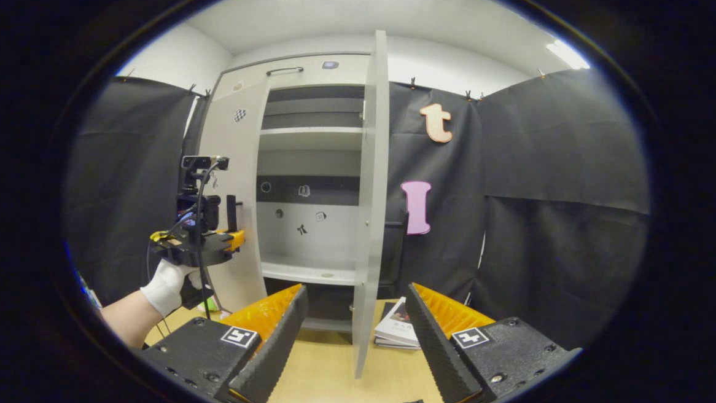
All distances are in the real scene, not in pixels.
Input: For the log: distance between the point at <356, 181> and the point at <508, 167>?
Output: Around 84.1 cm, point to point.
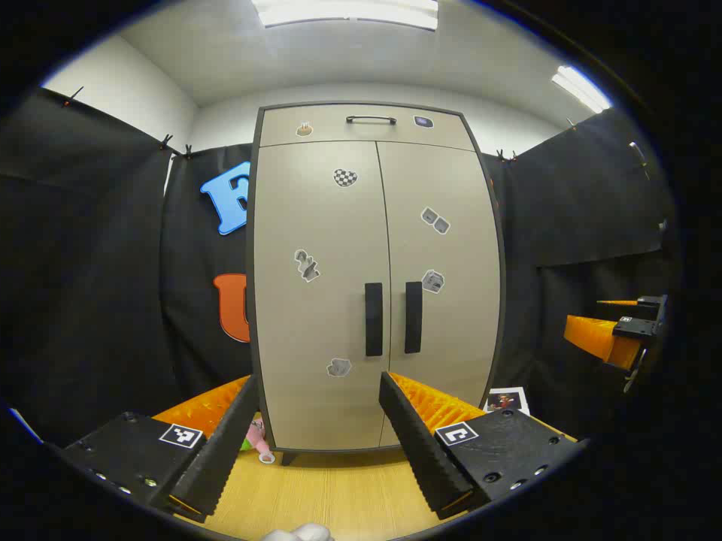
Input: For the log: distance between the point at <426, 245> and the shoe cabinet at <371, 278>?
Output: Around 13.4 cm, point to point.
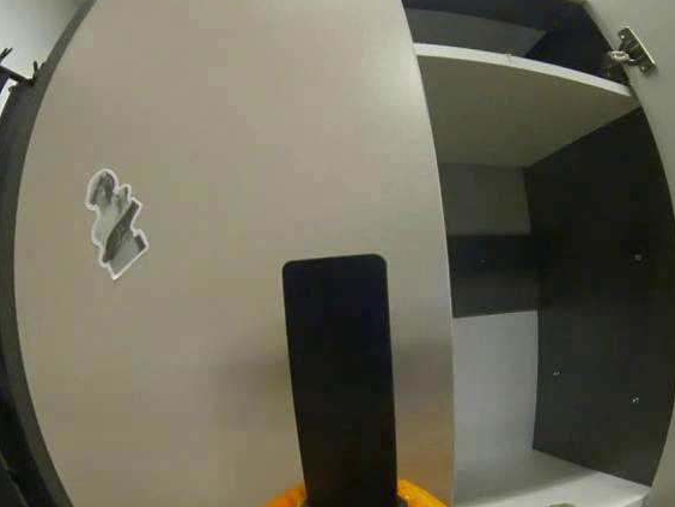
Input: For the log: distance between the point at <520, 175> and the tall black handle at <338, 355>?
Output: Around 50.7 cm, point to point.
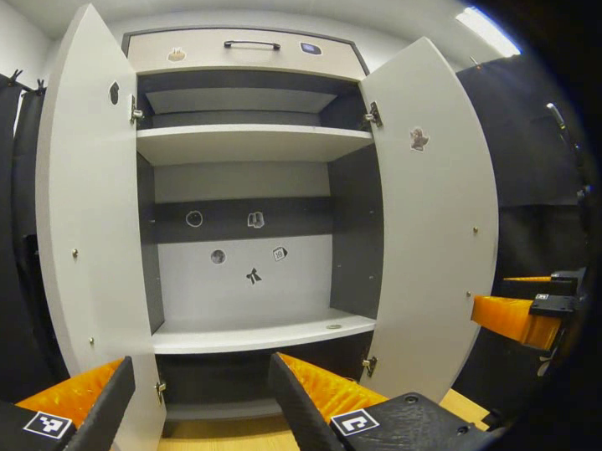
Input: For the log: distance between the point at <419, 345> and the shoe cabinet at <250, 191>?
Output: Around 56.5 cm, point to point.
